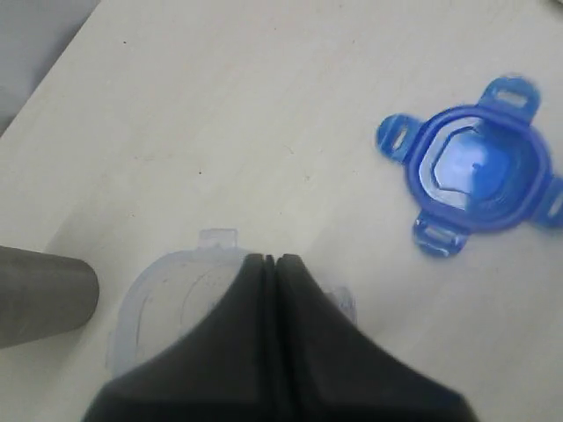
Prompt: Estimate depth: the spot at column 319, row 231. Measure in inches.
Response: 13.1 in.

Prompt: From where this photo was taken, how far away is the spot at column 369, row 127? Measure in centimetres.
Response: 33.6 cm.

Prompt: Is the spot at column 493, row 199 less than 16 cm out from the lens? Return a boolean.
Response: False

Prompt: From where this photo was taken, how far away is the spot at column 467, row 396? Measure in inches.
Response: 11.0 in.

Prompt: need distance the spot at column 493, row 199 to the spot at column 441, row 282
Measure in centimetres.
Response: 6.6 cm.

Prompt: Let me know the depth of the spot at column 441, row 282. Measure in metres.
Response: 0.297 m.

